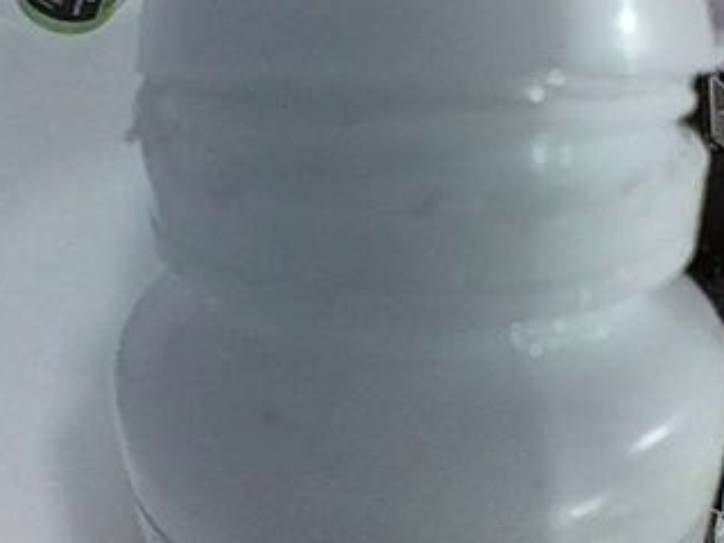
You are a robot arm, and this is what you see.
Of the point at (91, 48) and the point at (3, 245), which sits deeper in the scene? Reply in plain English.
From the camera's viewpoint, the farther of the point at (91, 48) and the point at (3, 245) is the point at (91, 48).
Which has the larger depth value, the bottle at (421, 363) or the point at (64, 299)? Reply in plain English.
From the camera's viewpoint, the farther of the bottle at (421, 363) and the point at (64, 299) is the point at (64, 299).
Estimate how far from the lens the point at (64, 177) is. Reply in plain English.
Seen from the camera, the point at (64, 177) lies at a depth of 29.4 cm.
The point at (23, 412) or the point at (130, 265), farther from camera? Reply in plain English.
Of the point at (23, 412) and the point at (130, 265), the one farther from the camera is the point at (130, 265).
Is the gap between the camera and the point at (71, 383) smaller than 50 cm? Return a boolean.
true
